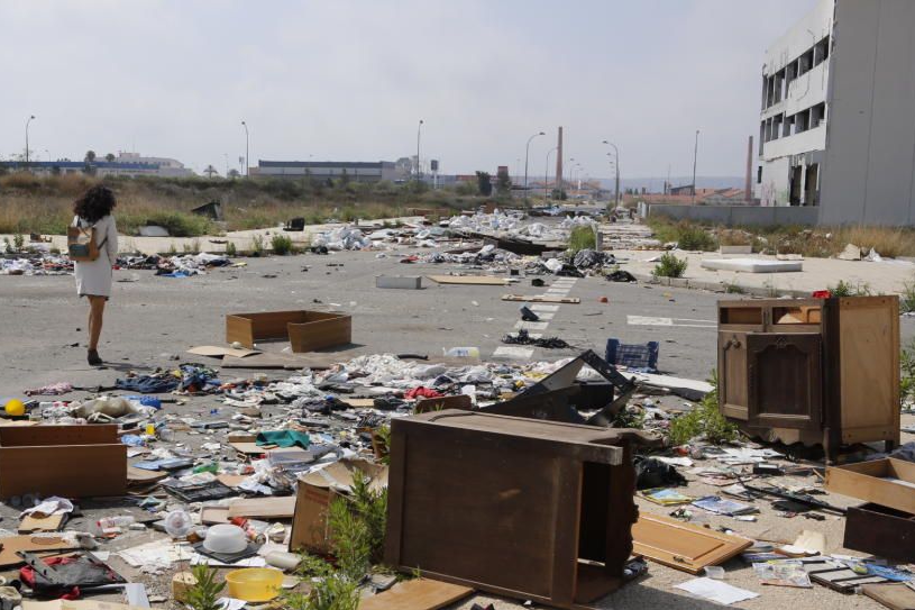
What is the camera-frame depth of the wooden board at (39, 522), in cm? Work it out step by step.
Edges: (18, 525), (67, 521)
True size across the view ≈ 28.0 cm
Size in the image = √((67 - 18)² + (525 - 521)²) = 49 px
Focal length ≈ 990 px
Depth = focal length · true size / size in the image = 990 · 28.0 / 49 = 565.7 cm
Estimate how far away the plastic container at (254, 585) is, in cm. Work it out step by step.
Edges: (225, 585), (283, 585)
True size across the view ≈ 27.7 cm
Size in the image = 283 - 225 = 58 px
Depth = focal length · true size / size in the image = 990 · 27.7 / 58 = 472.8 cm
